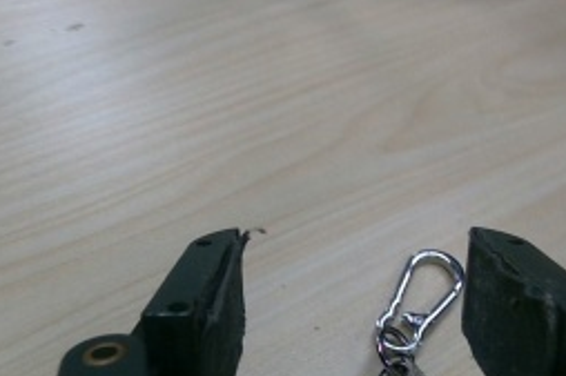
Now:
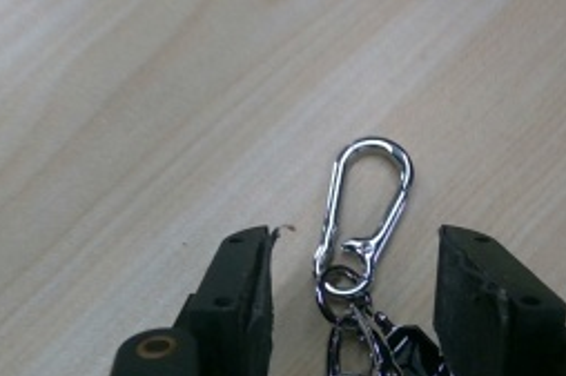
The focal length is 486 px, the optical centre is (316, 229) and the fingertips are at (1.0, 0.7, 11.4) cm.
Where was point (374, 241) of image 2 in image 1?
[426, 319]
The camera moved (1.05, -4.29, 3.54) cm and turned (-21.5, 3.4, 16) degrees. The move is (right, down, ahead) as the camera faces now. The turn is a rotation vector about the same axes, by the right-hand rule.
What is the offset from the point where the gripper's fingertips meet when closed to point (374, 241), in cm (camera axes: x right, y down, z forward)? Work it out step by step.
In image 1: (426, 319)
Lens distortion: small
Without the rotation = (426, 319) rotated by (21.5, -3.4, -16) degrees = (392, 107)
Shift in y = 107 - 241 = -134 px
Pixels from centre = 107 - 229 = -122 px
Depth = (focal length * move down - pixels from centre * move ahead) / shift = (486 * (-4.29) - (-122) * 3.54) / (-134) = (-2084.94 - (-431.88)) / (-134) = -1653.06 / (-134) = 12.3 cm
Right of the camera = (x - centre x) * depth / focal length = (374 - 316) * 12.3 / 486 = 1.5 cm
Down from the camera = (y - centre y) * depth / focal length = (241 - 229) * 12.3 / 486 = 0.3 cm
From the fingertips = (right, down, depth) - fingertips = (1.5, 0.3, 12.3) - (1.0, 0.7, 11.4) = (0.5, -0.4, 0.9) cm
If I closed now, would that point be between the fingertips? maybe
